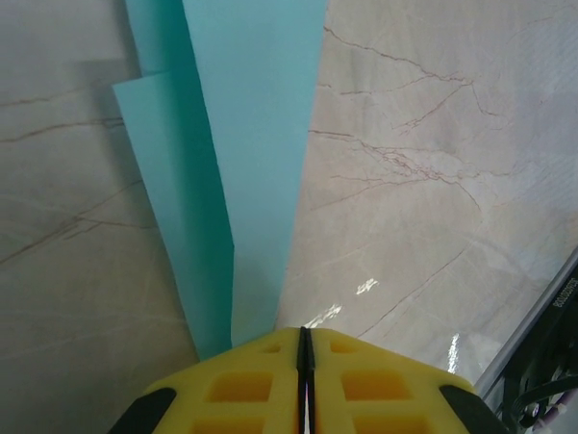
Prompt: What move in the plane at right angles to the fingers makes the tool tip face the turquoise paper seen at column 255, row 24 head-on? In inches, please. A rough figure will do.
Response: Needs 0 in left and 3 in up to point at the turquoise paper seen at column 255, row 24.

